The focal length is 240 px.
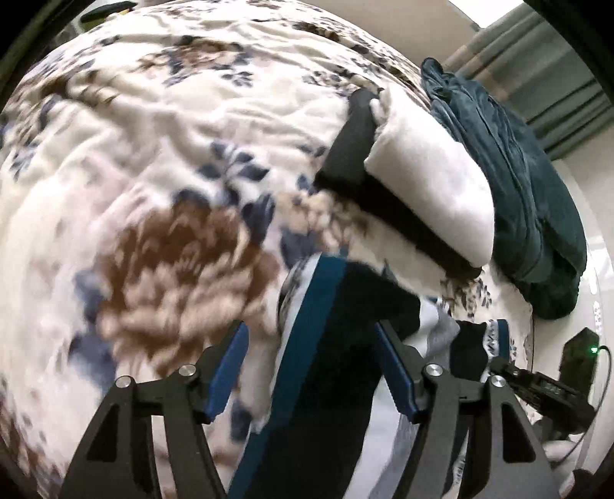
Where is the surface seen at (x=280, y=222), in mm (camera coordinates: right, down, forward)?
(-25, -32, 193)

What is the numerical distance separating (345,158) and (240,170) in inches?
4.48

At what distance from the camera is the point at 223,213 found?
172 mm

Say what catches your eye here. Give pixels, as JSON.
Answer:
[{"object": "blue edge band", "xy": [309, 332]}]

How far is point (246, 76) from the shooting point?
242mm

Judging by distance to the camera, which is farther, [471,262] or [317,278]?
[471,262]

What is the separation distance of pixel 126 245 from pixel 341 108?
341 mm

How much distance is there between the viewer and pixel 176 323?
132mm

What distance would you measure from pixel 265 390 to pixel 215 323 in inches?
2.32

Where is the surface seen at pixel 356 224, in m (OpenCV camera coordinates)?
(0.049, -0.038, 0.241)

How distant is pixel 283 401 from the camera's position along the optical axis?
118 mm

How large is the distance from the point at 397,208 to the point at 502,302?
1.272 feet

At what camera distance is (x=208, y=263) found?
15.5cm

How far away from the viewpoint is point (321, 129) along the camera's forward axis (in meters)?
0.267

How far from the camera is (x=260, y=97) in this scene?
240mm

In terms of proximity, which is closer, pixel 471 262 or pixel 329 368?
pixel 329 368

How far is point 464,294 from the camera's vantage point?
314mm
